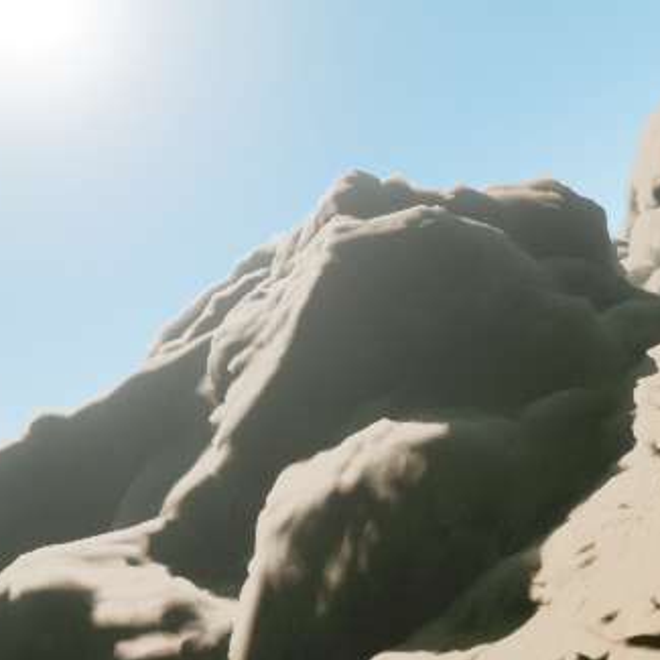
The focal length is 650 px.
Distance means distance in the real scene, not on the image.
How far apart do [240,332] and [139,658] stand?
970 inches

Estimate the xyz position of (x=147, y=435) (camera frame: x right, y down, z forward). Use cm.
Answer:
(-1226, 693, 5153)

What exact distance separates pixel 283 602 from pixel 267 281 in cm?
3558

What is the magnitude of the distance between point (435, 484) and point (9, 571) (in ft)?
57.4

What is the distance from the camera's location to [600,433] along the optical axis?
31.1m

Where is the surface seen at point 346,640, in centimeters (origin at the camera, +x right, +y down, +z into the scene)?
(86, 999, 2393)

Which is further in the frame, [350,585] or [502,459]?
[502,459]

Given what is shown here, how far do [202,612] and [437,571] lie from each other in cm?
1021

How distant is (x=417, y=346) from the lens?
40560 mm

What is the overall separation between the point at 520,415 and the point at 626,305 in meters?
17.4

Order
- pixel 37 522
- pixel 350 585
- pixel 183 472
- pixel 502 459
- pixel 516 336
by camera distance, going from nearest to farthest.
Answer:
pixel 350 585, pixel 502 459, pixel 516 336, pixel 183 472, pixel 37 522

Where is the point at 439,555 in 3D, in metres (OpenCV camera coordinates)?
(4.16, 7.90, 24.77)

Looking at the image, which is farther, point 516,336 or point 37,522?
point 37,522

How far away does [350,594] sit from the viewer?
24.5 metres

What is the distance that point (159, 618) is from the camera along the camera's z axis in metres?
27.4

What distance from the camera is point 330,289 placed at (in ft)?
141

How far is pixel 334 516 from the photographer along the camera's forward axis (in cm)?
2686

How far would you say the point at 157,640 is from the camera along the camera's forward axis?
26.1 metres

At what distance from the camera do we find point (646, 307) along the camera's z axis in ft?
145

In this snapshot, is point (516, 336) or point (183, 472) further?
point (183, 472)

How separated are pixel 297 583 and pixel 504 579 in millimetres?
7755

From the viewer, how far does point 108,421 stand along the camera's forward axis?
2083 inches

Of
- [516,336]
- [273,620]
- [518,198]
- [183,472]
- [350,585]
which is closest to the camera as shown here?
[350,585]
